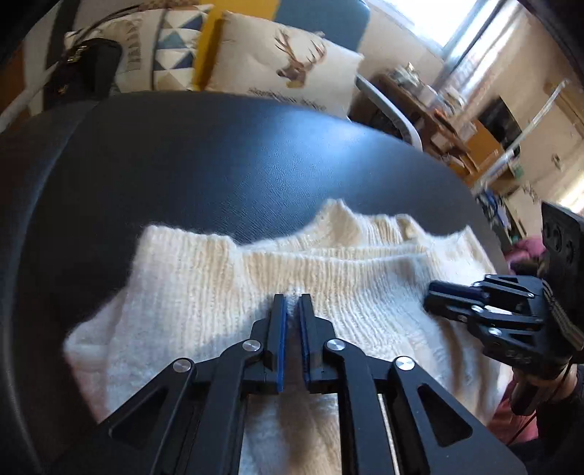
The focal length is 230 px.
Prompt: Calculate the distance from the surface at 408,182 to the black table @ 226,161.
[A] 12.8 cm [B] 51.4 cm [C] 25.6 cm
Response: [C] 25.6 cm

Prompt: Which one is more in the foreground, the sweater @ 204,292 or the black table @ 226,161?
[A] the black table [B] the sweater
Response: [B] the sweater

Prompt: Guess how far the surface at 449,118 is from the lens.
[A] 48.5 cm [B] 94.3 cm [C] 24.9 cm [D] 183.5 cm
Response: [B] 94.3 cm

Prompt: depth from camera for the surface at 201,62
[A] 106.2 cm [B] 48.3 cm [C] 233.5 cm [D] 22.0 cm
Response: [B] 48.3 cm

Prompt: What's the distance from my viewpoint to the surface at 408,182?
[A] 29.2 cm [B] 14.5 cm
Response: [A] 29.2 cm

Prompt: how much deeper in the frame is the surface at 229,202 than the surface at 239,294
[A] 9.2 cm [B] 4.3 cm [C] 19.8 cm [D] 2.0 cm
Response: [B] 4.3 cm

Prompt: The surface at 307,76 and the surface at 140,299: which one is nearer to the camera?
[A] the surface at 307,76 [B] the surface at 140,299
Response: [B] the surface at 140,299

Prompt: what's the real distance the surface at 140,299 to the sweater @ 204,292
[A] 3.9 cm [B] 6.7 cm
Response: [A] 3.9 cm

